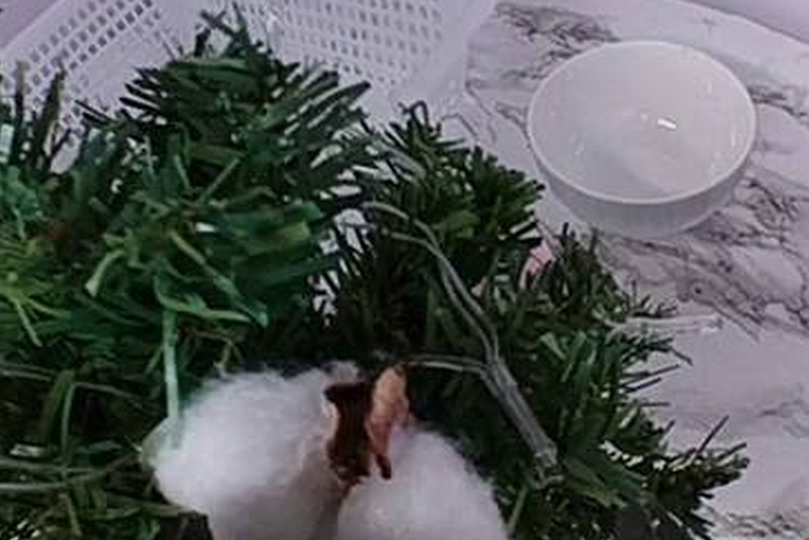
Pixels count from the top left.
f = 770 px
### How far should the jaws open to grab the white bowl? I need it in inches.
4.5 inches, roughly.

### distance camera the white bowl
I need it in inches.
It's about 16.6 inches away.

